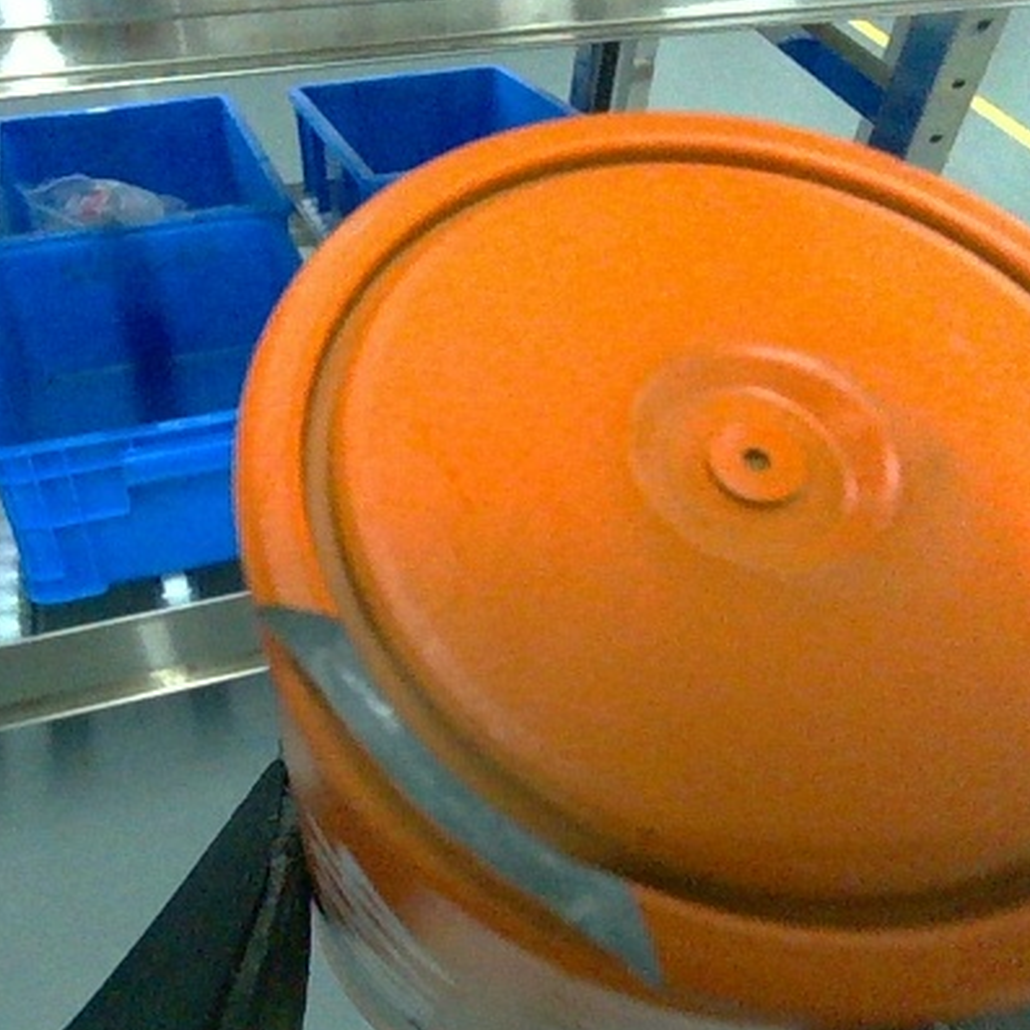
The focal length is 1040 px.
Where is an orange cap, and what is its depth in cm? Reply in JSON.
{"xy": [732, 509], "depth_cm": 6.5}
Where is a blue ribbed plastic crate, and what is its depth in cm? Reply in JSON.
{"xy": [102, 507], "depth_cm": 85.4}
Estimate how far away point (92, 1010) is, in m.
0.071
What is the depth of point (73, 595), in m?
0.895
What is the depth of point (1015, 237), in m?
0.066
